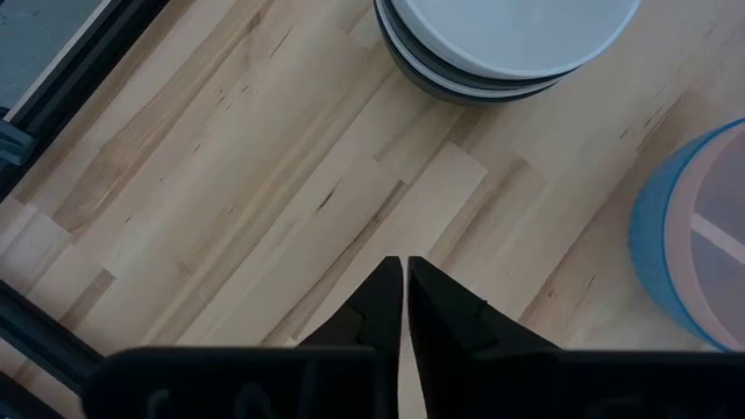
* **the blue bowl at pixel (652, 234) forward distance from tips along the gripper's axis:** 6 inches
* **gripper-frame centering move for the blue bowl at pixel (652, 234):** right: 7 inches, then down: 2 inches
